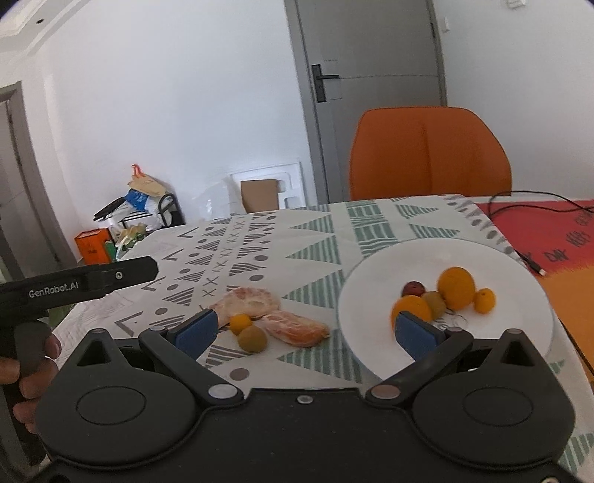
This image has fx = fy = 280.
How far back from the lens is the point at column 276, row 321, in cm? About 26.1 cm.
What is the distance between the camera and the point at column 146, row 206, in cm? About 163.0 cm.
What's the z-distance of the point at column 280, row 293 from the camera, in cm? About 31.8 cm.
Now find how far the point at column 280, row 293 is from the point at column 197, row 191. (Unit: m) About 1.708 m.
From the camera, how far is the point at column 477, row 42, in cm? About 81.8 cm.
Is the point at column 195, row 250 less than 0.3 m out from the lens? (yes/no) No.
